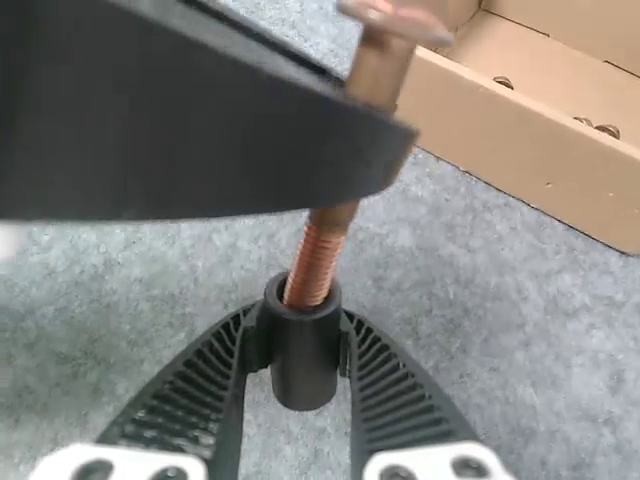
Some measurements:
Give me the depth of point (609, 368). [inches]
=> 9.9 inches
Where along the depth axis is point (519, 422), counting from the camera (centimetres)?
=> 23.3 centimetres
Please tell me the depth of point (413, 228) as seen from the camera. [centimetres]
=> 28.8 centimetres
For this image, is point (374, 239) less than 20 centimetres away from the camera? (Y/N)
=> N
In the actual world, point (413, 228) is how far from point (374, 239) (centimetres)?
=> 2.7 centimetres
